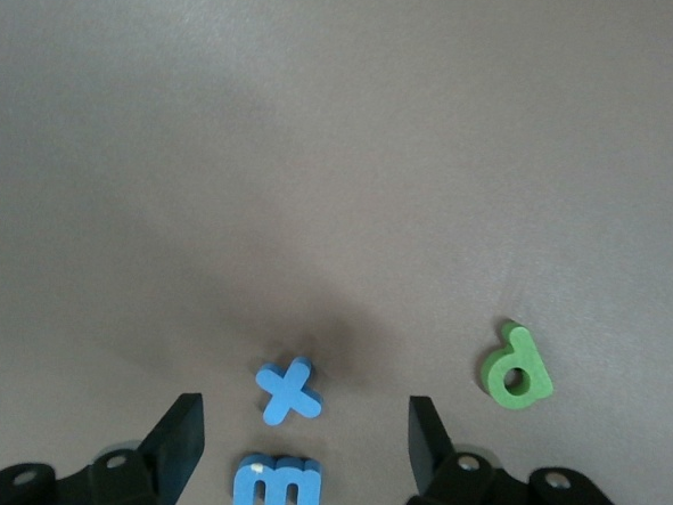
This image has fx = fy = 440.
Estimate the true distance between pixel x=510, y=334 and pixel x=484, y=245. 37 millimetres
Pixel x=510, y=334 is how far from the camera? Depth: 176 millimetres.
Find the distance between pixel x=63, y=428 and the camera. Maybe 189 millimetres.
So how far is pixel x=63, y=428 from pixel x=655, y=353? Around 255 millimetres.
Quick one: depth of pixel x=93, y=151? That's 177 millimetres.
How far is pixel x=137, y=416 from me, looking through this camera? I'd say 188 millimetres.
